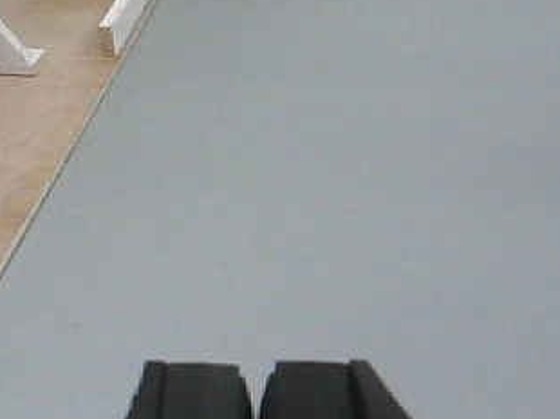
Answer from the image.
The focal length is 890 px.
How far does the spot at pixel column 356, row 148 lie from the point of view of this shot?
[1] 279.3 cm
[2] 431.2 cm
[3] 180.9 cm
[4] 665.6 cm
3
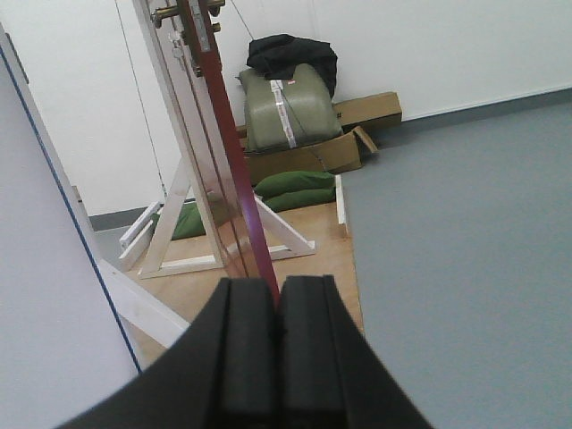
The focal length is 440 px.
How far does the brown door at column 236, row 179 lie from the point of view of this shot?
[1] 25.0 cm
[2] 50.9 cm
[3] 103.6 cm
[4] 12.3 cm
3
